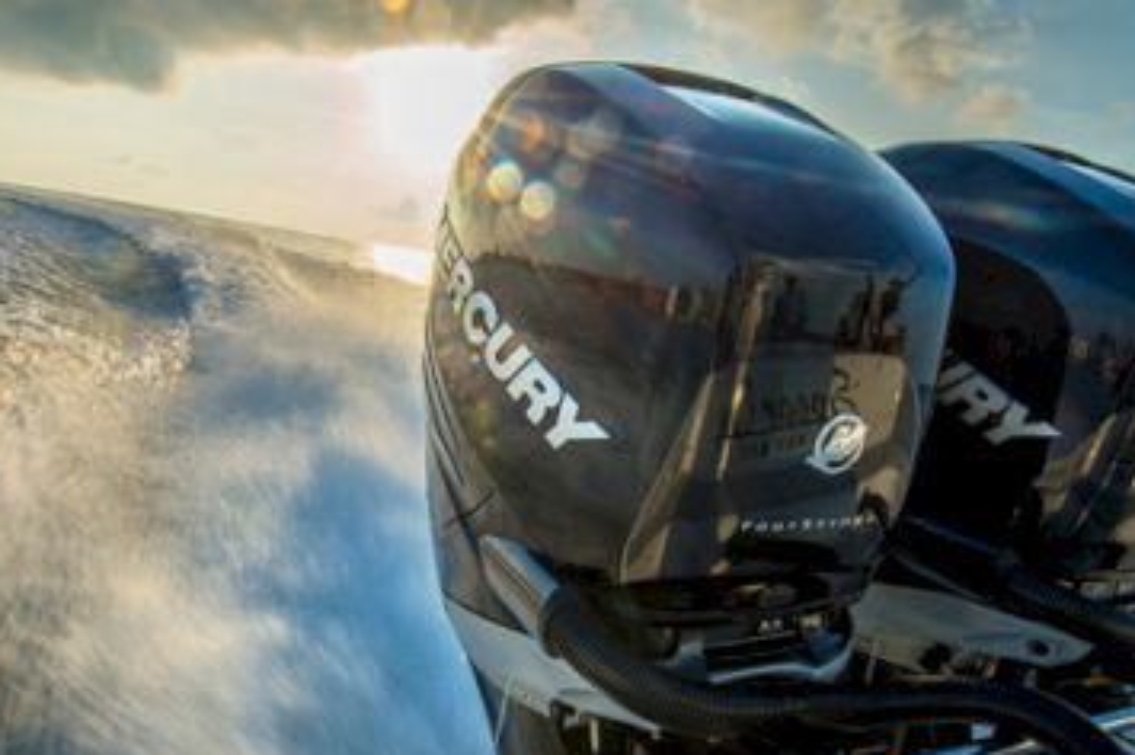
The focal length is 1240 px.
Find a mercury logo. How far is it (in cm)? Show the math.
Position in the image: (509, 353)
Opposite edges: (439, 231), (573, 439)
Span in pixels = sqrt((573 - 439)**2 + (439 - 231)**2) = 247 px
Physical span ~ 30.9 cm
Depth = focal length * physical span / span in pixels = 1240 * 30.9 / 247 = 155.1 cm
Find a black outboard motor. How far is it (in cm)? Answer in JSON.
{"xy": [669, 398], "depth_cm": 139.3}
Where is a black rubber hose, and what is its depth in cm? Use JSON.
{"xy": [1091, 619], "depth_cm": 189.0}
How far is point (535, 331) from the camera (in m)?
1.51
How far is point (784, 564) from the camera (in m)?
1.49
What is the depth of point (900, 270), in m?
1.45
